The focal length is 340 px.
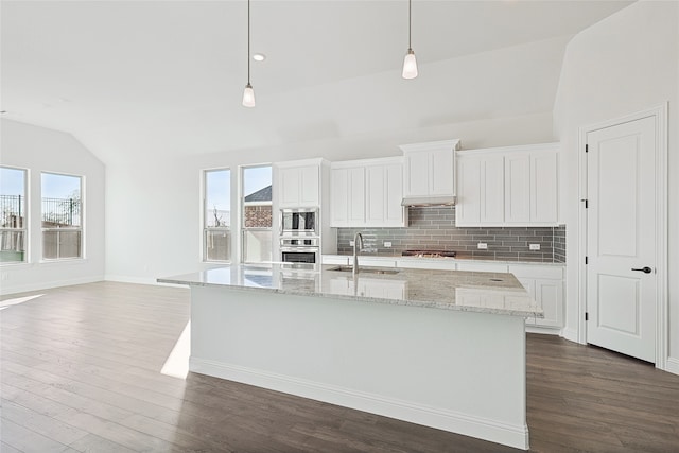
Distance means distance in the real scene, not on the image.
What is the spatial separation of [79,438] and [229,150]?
5.82m

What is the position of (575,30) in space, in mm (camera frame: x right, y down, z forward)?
(2531, -2104, 3672)

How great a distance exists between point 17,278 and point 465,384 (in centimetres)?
880

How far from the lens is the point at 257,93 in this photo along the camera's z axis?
17.7ft

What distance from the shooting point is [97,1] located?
10.5ft

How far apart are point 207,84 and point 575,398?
557cm

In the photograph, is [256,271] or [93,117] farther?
[93,117]

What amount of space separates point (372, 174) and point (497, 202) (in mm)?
1869

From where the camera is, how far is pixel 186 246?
7.70 m

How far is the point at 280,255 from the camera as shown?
6.05 m

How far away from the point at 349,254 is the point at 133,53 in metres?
4.05

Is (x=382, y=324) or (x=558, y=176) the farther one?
(x=558, y=176)

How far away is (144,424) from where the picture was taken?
7.66 ft

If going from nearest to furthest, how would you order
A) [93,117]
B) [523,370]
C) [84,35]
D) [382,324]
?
[523,370], [382,324], [84,35], [93,117]

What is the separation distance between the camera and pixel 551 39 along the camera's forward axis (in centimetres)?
383

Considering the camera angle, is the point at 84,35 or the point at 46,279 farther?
the point at 46,279

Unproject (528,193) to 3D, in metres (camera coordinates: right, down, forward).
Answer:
(2.51, -0.44, 4.54)

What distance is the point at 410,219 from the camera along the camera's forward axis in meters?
5.59

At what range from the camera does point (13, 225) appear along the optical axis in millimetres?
7016

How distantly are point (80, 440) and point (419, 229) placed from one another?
4.64 metres

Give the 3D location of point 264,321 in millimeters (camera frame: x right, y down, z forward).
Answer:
(-623, 795, 2852)

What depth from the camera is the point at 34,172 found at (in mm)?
7227

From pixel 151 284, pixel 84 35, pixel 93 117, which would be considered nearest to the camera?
pixel 84 35
